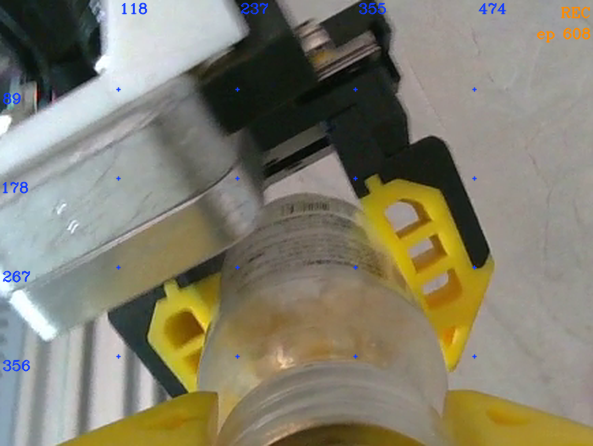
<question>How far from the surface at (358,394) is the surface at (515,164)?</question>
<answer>The distance is about 13.0 inches.</answer>
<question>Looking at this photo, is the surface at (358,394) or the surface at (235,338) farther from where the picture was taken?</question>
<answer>The surface at (235,338), it's more distant.</answer>
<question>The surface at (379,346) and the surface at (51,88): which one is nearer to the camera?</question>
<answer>the surface at (379,346)</answer>
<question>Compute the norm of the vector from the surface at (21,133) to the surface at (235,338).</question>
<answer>They're about 1.9 inches apart.</answer>
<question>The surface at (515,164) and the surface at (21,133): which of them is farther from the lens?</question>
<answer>The surface at (515,164) sits farther back.</answer>
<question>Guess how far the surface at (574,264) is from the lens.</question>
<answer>It's 13.1 inches away.</answer>
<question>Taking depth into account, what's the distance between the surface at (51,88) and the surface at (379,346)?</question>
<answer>Roughly 13.8 inches in a straight line.</answer>
